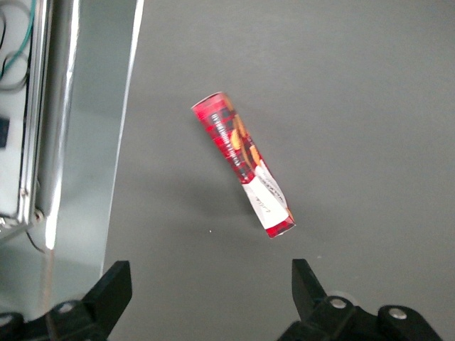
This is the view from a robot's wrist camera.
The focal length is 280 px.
How far should the hand move laterally to line up with the red cookie box at (242,165)? Measure in millimetres. No need to be exact. Answer: The lateral offset of the red cookie box at (242,165) from the gripper fingertips is 30 mm to the right.
Work out how far the red cookie box at (242,165) is from the camera's viewpoint. Measure in millimetres. No need to be exact. Answer: The distance from the camera to the red cookie box at (242,165) is 361 mm.
Vertical misalignment, gripper frame, to the red cookie box at (242,165): how much and which way? Measure in millimetres. No need to be exact. Answer: Aligning the fingers with the red cookie box at (242,165), as seen in the wrist camera, takes a vertical move of 30 mm up.
